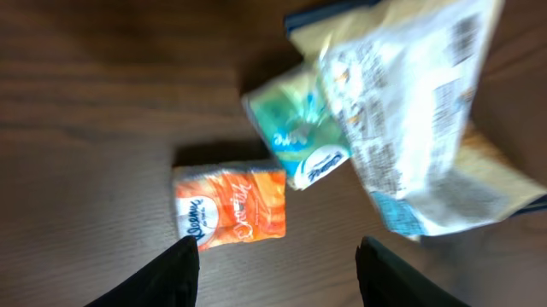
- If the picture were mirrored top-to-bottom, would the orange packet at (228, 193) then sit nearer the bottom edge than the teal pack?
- no
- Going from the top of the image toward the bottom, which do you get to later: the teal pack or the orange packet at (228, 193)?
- the orange packet
